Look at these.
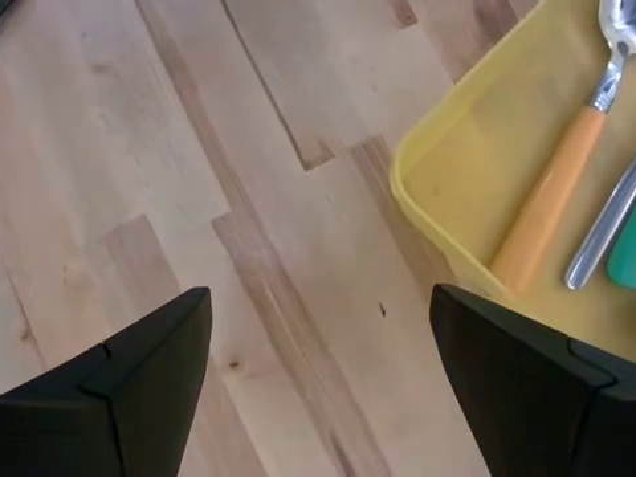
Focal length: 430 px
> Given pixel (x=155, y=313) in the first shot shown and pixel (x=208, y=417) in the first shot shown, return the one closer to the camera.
Pixel (x=155, y=313) in the first shot shown
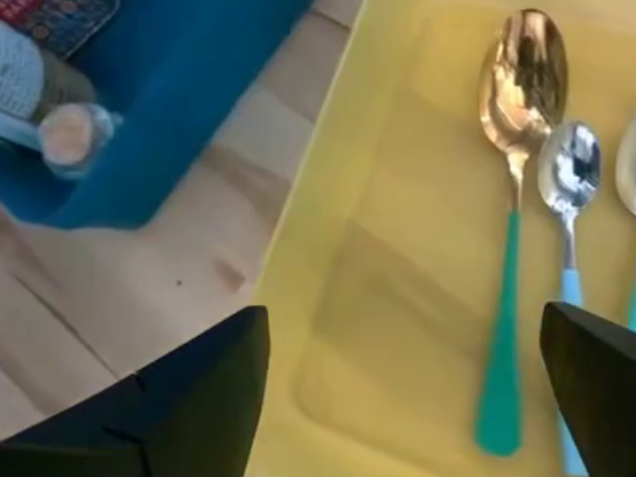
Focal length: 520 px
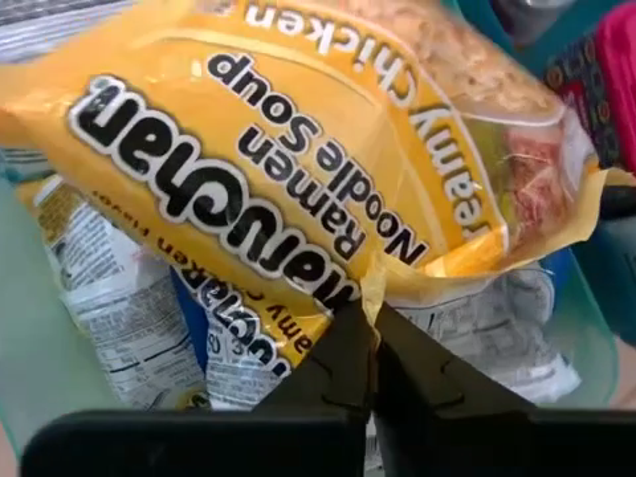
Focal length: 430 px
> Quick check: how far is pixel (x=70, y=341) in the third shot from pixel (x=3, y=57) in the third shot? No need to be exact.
Around 11 cm
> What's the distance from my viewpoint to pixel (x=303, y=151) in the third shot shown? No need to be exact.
Around 10 cm
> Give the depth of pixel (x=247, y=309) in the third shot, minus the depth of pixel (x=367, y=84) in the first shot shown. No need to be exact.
-12 cm
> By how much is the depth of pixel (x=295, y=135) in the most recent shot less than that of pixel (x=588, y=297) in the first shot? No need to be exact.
12 cm
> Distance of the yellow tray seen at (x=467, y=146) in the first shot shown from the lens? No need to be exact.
Around 22 cm
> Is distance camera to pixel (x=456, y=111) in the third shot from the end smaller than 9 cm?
No
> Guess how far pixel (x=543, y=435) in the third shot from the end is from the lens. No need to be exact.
Around 8 cm
